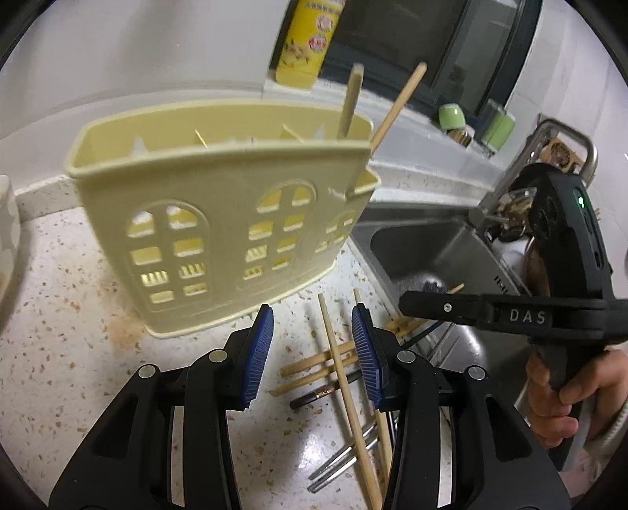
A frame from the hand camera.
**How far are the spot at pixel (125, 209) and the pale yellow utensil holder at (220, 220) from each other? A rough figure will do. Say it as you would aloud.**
forty-five millimetres

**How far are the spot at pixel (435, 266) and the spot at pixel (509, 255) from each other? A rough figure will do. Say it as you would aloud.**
two hundred one millimetres

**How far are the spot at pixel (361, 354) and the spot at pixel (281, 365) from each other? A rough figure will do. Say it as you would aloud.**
ninety-seven millimetres

